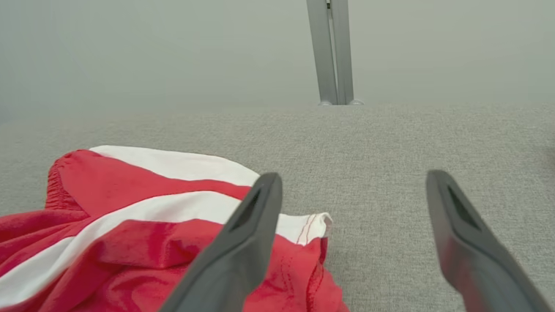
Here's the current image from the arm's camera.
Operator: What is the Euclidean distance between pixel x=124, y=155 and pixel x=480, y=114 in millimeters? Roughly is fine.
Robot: ~369mm
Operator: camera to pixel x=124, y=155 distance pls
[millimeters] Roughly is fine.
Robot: It's about 339mm away.
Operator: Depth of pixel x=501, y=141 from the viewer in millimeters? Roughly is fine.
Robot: Approximately 325mm.
